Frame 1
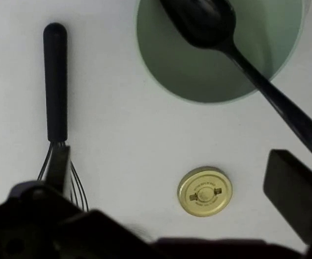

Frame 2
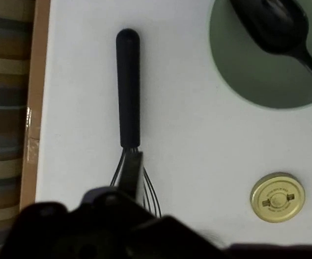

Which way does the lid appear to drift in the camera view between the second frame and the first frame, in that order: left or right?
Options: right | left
left
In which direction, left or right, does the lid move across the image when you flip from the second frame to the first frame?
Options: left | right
left
